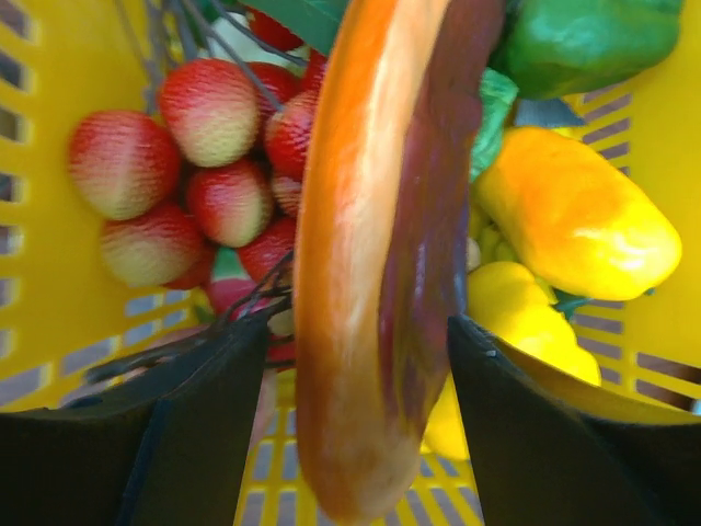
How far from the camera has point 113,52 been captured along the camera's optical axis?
0.168 meters

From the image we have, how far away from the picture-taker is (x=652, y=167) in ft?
0.772

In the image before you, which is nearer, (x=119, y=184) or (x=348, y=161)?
(x=348, y=161)

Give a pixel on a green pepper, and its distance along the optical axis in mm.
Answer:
(581,37), 201 mm

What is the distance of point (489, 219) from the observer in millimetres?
245

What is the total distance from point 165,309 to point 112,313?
54 millimetres

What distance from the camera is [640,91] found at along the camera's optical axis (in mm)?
245

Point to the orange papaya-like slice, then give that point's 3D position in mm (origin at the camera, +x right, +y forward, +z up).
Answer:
[374,219], at (4, 107, 12)

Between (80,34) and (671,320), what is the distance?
0.289 meters

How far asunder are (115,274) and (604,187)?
0.216 meters

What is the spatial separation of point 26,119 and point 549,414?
0.522 ft

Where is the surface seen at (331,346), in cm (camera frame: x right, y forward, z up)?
(-0.7, 11.3, -2.0)

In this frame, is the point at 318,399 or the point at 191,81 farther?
the point at 191,81

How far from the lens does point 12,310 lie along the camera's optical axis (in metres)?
0.130

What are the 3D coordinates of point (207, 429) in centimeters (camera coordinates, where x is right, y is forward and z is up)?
(-3.3, 9.2, -3.4)

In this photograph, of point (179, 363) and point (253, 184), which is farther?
point (253, 184)

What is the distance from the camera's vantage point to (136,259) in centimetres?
16.6

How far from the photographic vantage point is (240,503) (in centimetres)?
19.2

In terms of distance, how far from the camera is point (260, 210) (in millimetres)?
181
